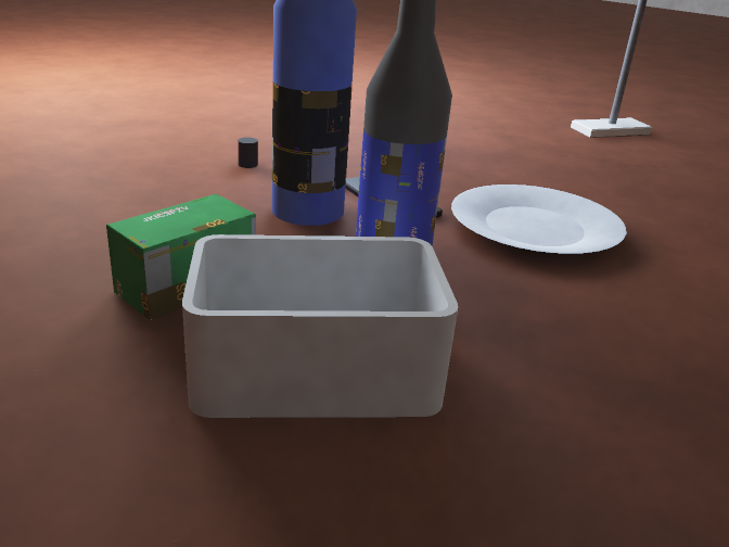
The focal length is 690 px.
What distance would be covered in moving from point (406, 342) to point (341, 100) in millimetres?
357

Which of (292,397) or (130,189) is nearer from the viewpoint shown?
(292,397)

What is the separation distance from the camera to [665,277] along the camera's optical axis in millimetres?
745

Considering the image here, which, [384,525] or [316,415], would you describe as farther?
[316,415]

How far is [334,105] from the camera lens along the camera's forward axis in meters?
0.740

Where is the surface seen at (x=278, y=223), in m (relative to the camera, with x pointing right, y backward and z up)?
(-0.100, -0.797, 0.059)

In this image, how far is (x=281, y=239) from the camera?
562 mm

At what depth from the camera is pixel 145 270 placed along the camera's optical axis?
0.574 m

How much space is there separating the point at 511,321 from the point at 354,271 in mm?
161

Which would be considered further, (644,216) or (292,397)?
(644,216)

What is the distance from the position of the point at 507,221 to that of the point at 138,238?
1.460ft

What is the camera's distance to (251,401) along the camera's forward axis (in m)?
0.490

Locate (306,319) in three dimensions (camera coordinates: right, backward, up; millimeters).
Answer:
(-39, -462, -31)

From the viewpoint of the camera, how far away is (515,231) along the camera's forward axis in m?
0.812

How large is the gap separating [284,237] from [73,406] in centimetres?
20.8

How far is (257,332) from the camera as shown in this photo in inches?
18.21

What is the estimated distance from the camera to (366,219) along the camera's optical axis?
649 mm

